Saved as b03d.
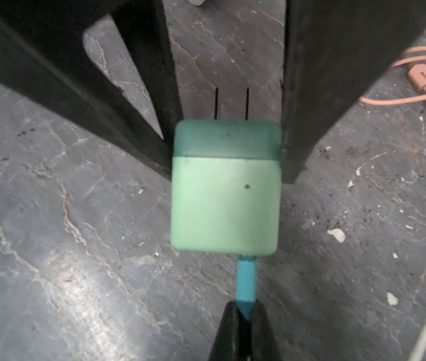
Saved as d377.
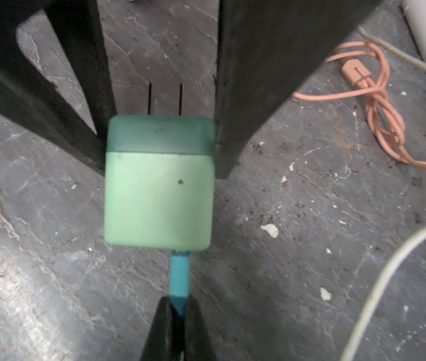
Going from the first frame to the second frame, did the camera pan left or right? right
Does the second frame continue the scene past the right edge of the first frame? yes
